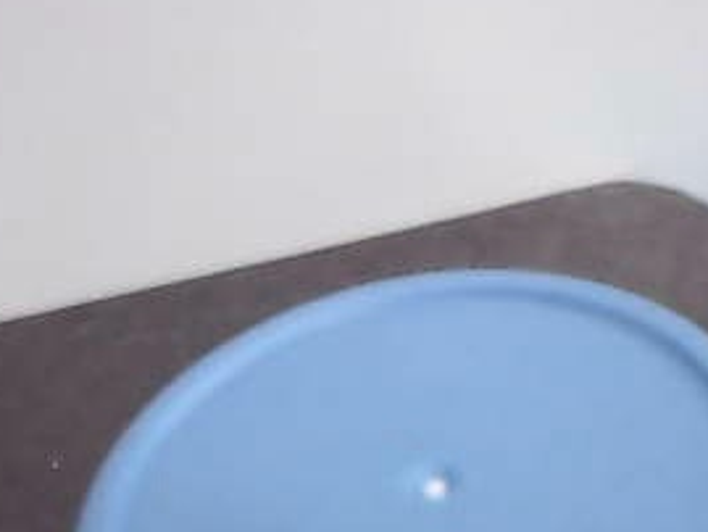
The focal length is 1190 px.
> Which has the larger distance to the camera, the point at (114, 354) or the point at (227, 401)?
The point at (114, 354).
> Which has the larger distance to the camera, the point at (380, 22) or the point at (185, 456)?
The point at (380, 22).
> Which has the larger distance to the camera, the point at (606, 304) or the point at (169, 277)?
The point at (169, 277).
